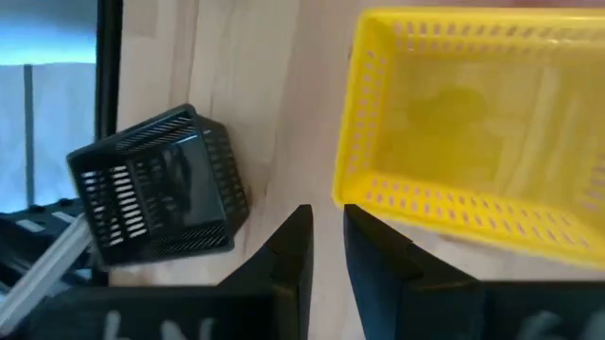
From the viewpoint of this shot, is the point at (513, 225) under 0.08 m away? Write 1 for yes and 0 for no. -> 0
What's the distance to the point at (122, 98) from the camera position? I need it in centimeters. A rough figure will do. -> 32 cm
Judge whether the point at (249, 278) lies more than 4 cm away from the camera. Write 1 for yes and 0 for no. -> 1
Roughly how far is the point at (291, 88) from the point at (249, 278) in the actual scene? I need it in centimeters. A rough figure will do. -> 21 cm
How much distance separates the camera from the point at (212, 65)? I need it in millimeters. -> 271 mm
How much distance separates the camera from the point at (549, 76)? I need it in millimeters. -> 181 mm
